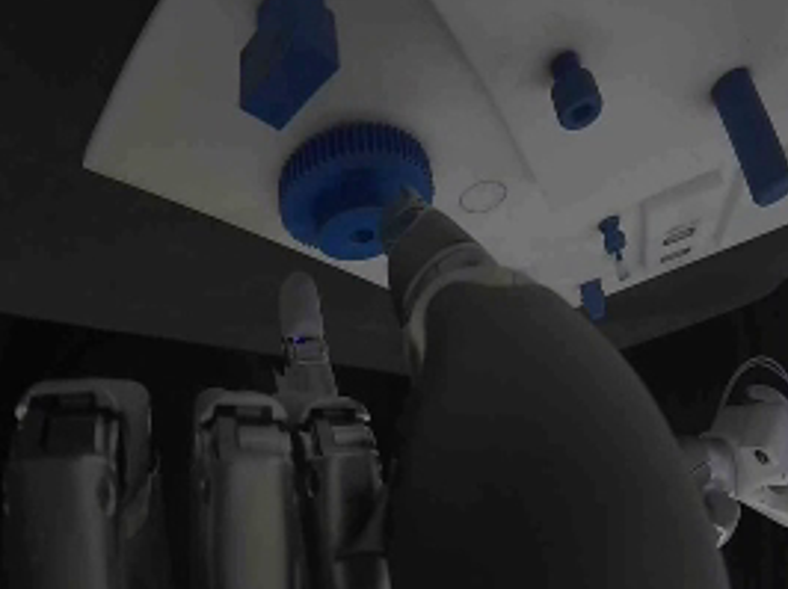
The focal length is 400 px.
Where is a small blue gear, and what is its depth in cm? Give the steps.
Pixel: (333, 193)
Endpoints: (301, 240), (403, 133)
Size in pixels = √((403 − 301)² + (240 − 133)²) = 148 px
Actual size ≈ 5.3 cm
Distance = focal length × actual size ÷ size in pixels = 400 × 5.3 ÷ 148 = 14.3 cm
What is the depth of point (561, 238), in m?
0.231
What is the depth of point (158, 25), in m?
0.078
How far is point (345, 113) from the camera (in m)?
0.122
